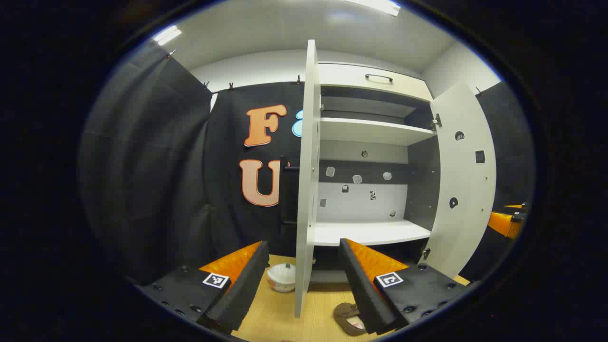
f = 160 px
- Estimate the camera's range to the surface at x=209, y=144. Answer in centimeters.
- roughly 105.9 centimeters
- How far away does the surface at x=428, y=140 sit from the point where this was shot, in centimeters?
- roughly 52.6 centimeters
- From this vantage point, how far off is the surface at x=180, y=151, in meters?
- roughly 0.766 meters
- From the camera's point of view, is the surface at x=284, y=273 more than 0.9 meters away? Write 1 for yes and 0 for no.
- 0
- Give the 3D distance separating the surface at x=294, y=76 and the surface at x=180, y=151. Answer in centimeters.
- roughly 118.5 centimeters
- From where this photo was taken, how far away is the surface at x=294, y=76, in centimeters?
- roughly 114.4 centimeters
